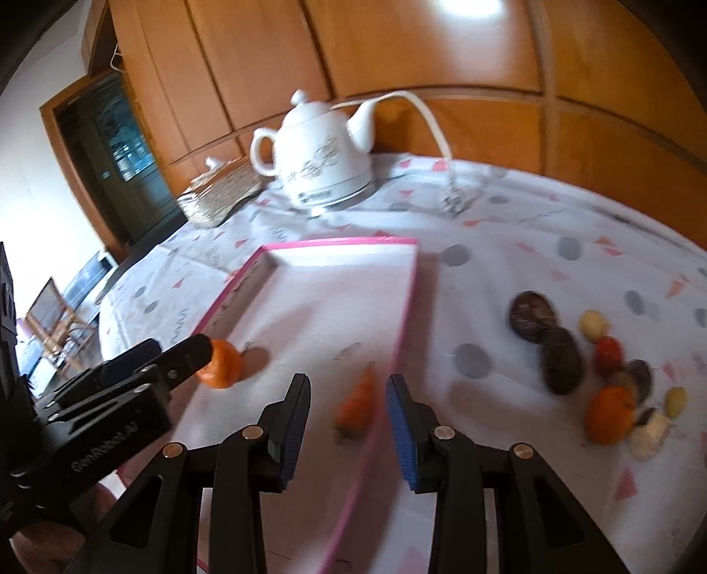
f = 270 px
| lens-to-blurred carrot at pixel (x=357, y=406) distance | 16.3 centimetres. |
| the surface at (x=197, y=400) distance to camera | 20.8 centimetres. |
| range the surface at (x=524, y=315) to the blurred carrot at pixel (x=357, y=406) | 13.7 centimetres. |
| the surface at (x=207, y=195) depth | 47.7 centimetres. |
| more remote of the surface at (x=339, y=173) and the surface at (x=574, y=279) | The surface at (x=339, y=173). |
